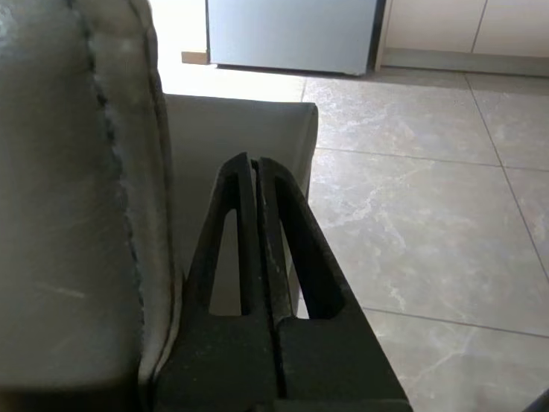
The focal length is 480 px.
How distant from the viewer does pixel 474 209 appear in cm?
129.8

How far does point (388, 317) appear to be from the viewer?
1.006 m

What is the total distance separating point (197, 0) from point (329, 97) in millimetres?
668

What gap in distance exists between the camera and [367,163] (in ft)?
4.680

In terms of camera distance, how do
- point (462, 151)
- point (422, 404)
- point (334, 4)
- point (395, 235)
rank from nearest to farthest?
1. point (422, 404)
2. point (395, 235)
3. point (462, 151)
4. point (334, 4)

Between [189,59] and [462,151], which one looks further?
[189,59]

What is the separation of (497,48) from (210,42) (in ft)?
3.575

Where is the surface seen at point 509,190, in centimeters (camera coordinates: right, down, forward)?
(62.2, -4.3, 137.3)

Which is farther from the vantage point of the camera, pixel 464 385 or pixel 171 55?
pixel 171 55

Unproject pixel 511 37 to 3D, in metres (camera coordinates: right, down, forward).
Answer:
(0.850, -0.612, 1.835)

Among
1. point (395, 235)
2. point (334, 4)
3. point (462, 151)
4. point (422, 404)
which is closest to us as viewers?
point (422, 404)

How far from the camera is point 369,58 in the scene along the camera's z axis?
6.118 ft

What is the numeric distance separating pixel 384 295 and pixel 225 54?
1305 millimetres

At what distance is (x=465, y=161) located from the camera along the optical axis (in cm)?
147.0

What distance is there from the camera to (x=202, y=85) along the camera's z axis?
177.6 cm

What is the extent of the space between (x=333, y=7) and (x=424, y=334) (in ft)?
4.125

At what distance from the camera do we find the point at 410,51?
1.924m

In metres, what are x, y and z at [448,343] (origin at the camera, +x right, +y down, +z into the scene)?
(0.325, 0.262, 0.969)

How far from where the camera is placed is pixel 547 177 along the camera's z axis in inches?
56.23

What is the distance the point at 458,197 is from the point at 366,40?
0.784 m

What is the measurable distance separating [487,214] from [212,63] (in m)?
1.222

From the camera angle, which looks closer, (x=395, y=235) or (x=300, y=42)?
(x=395, y=235)

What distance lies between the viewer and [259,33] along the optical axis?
6.192ft
